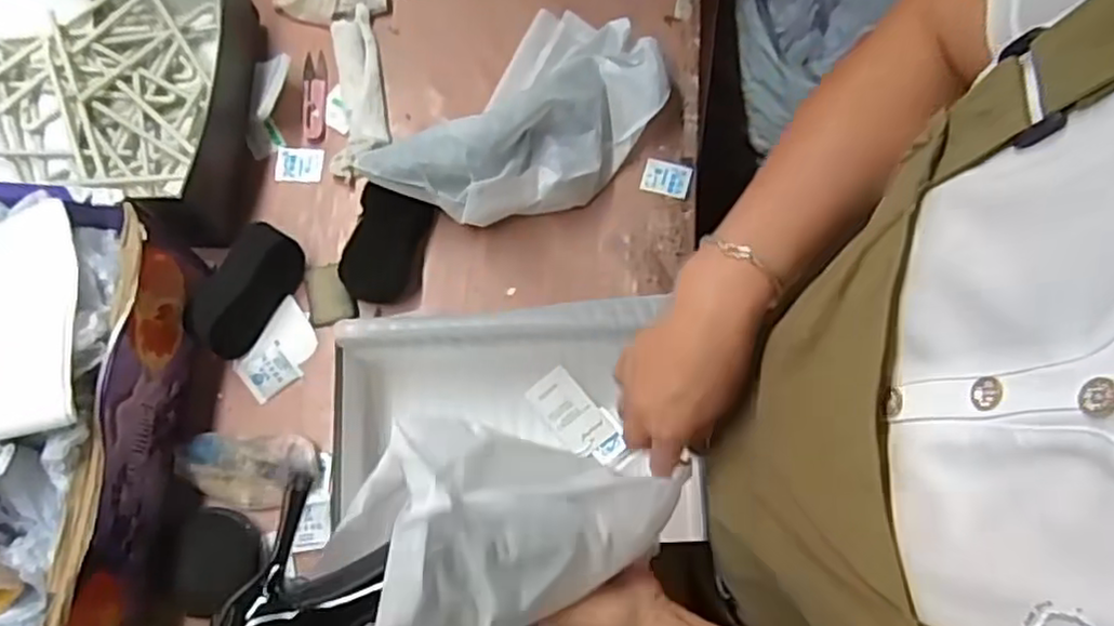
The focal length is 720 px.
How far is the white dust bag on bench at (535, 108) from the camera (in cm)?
68.4
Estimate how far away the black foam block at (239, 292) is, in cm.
66.5
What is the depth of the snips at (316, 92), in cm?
74.2
